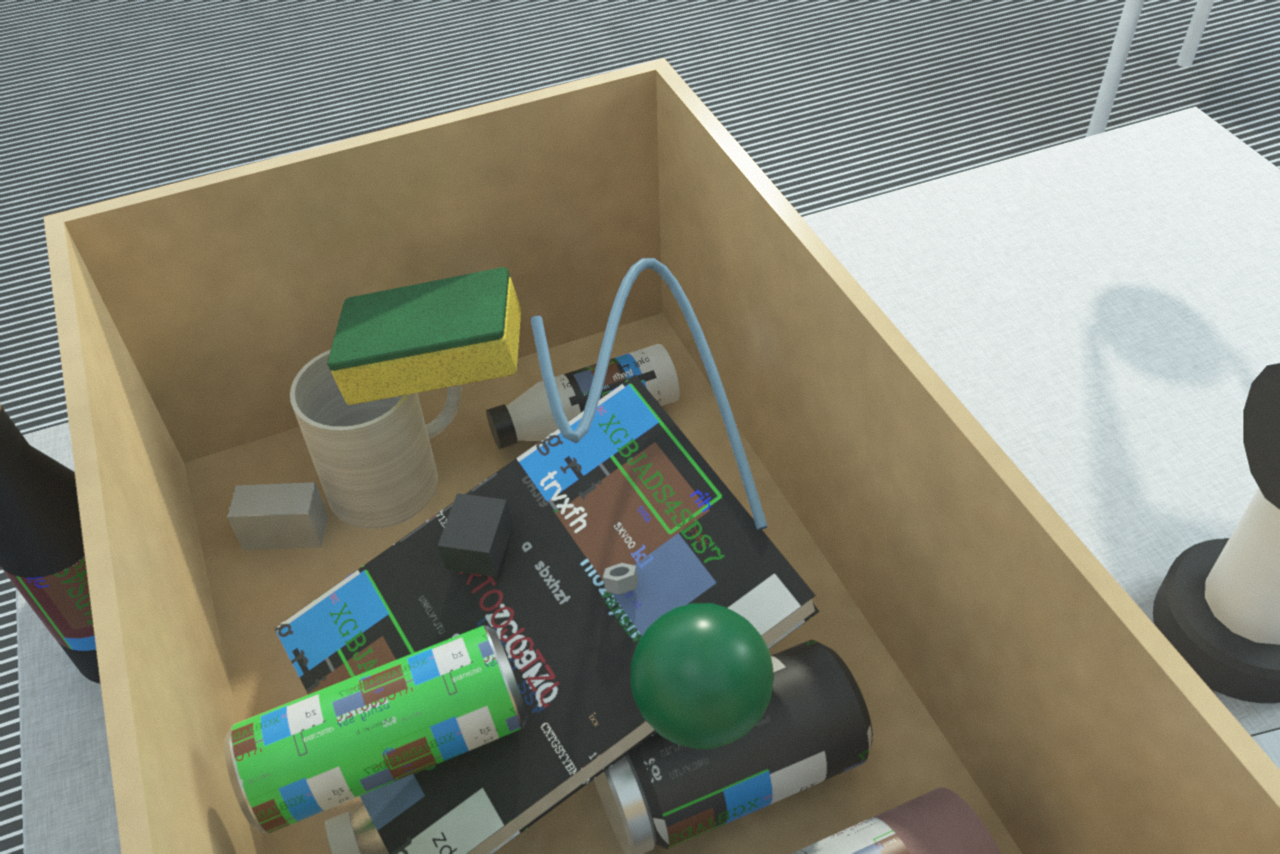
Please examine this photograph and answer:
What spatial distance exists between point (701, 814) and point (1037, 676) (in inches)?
7.20

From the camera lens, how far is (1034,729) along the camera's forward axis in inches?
22.39

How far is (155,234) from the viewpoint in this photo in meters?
0.70

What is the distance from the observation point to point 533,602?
610 mm

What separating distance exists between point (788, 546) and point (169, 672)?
0.39 m

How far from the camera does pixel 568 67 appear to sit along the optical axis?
92.01 inches

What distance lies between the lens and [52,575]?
63.5 cm

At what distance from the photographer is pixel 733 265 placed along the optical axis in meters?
0.75

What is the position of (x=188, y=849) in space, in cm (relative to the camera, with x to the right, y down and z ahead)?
(-18.5, 17.3, 47.2)

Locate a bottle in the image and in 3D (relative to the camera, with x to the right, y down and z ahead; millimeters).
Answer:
(574, 393), at (-46, -24, 812)

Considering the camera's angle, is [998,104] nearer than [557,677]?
No

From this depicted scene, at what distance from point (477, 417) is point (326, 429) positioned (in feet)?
0.52

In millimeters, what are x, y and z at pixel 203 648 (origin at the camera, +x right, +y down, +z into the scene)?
(-250, 127, 662)

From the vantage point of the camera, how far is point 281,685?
711mm

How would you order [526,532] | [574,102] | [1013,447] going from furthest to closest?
[1013,447] → [574,102] → [526,532]

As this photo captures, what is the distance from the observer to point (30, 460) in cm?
60.6

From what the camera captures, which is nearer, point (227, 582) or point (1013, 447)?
point (227, 582)

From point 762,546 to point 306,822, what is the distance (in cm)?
30.3
